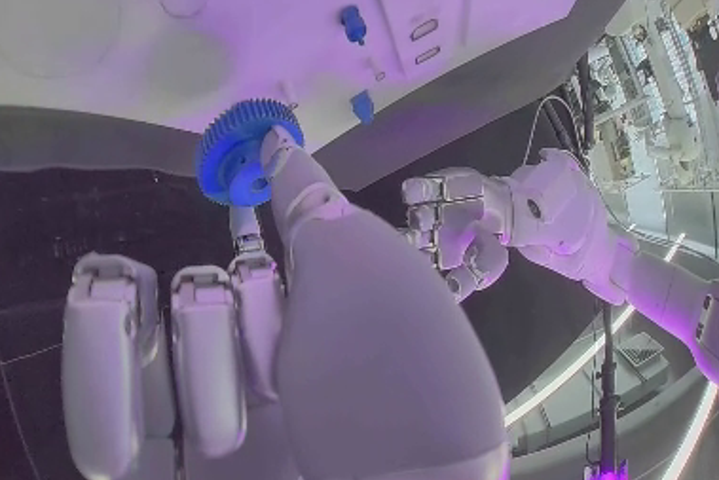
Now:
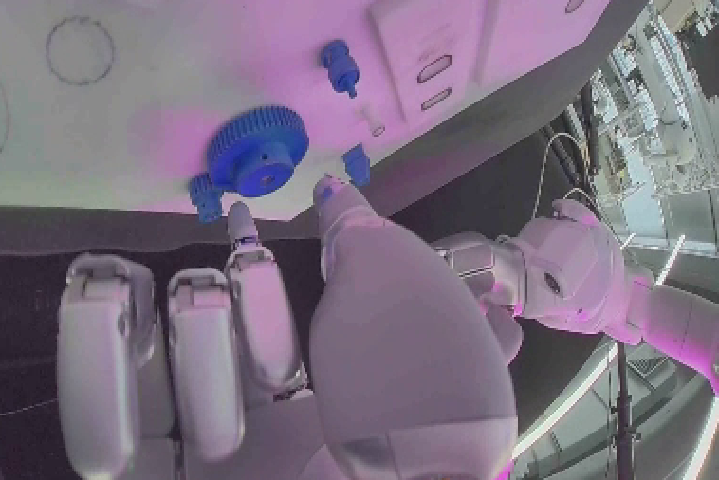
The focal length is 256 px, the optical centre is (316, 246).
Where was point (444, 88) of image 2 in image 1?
[434, 46]
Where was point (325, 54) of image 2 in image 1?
[343, 15]
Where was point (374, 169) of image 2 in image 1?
[378, 115]
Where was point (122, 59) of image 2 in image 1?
[212, 4]
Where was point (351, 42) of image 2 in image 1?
[361, 7]
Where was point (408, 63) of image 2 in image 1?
[403, 24]
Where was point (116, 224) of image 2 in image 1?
[167, 141]
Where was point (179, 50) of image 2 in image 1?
[249, 3]
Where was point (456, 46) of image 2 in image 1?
[441, 13]
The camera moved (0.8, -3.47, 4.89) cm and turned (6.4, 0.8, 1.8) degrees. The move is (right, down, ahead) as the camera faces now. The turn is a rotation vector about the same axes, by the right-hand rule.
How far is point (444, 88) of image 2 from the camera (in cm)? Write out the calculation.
In image 1: (434, 46)
Lens distortion: too large to triangulate
Depth by eye ≈ 15.2 cm
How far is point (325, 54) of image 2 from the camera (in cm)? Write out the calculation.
In image 1: (343, 15)
Lens distortion: too large to triangulate
Depth by eye ≈ 10.3 cm
